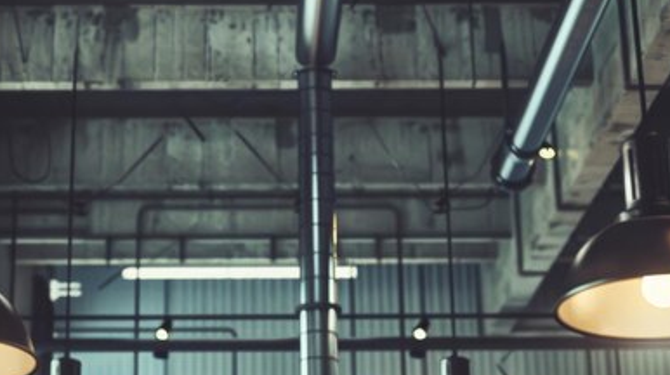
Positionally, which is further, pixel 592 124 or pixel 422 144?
pixel 422 144

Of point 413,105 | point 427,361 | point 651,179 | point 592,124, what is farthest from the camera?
point 427,361

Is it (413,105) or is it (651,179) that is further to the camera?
(413,105)

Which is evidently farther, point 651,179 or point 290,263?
point 290,263

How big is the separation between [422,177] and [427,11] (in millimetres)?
1891

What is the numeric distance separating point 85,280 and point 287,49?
5307mm

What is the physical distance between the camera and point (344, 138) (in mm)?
10819

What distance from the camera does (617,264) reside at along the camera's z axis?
10.3 ft

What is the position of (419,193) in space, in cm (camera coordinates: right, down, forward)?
(65, 5, 1133)

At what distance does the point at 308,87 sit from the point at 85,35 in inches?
56.0

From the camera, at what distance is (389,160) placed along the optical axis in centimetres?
1079

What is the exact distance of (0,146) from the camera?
10.7 m

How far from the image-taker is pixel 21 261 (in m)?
12.8

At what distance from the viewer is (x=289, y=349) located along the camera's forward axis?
10.9 m

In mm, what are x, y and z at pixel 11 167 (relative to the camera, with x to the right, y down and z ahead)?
(-2381, -146, 10704)

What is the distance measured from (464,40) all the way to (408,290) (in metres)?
4.93

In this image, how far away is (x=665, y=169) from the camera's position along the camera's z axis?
10.8 feet

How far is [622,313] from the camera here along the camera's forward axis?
11.4 feet

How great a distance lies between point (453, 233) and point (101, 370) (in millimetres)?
3642

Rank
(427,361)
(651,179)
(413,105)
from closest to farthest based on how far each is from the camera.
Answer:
(651,179), (413,105), (427,361)

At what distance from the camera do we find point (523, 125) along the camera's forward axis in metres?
8.73

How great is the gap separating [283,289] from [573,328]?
1036 cm

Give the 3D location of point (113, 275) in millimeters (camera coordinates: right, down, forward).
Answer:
(-2059, 817, 13595)
